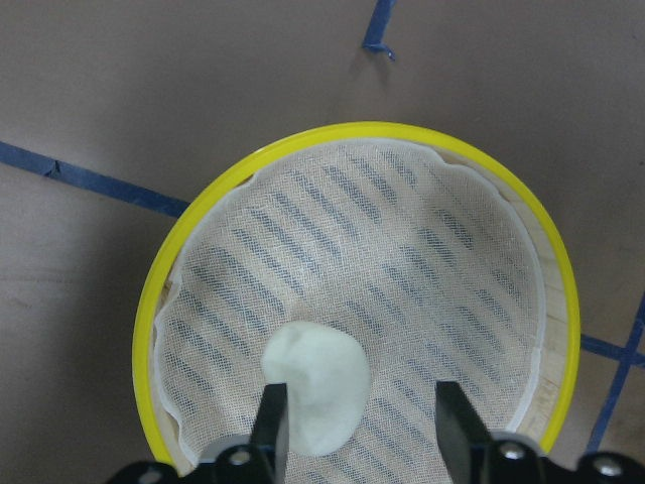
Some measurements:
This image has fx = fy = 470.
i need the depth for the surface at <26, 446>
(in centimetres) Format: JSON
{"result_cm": 25.2}
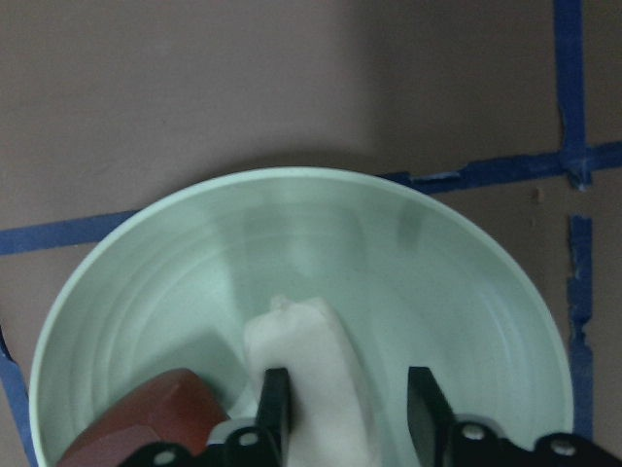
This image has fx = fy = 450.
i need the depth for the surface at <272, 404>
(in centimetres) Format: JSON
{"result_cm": 13.1}
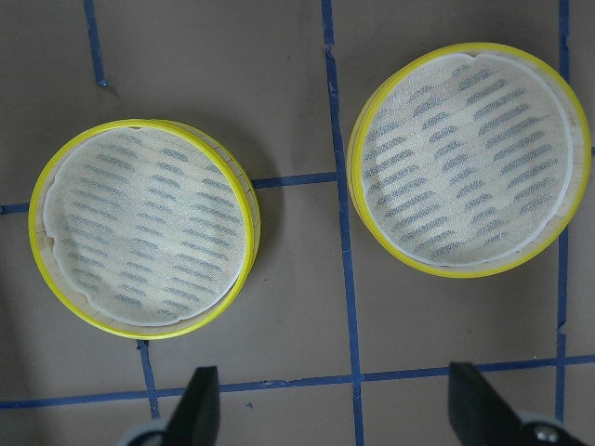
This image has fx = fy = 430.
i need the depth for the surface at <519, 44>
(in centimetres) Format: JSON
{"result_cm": 43.9}
